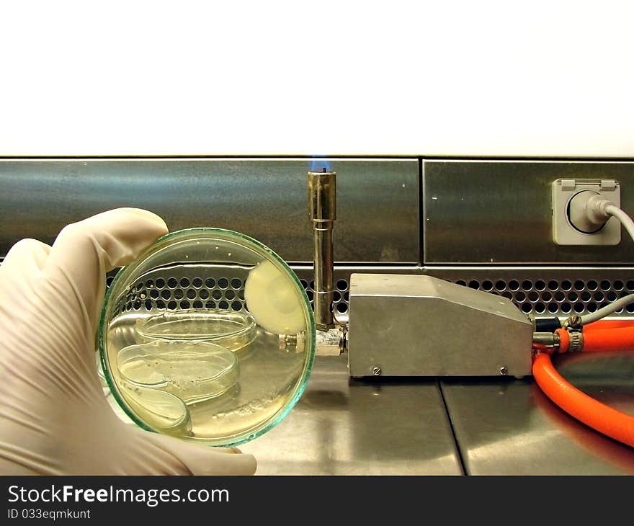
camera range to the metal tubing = 70.0 centimeters
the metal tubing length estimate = 13.0 centimeters
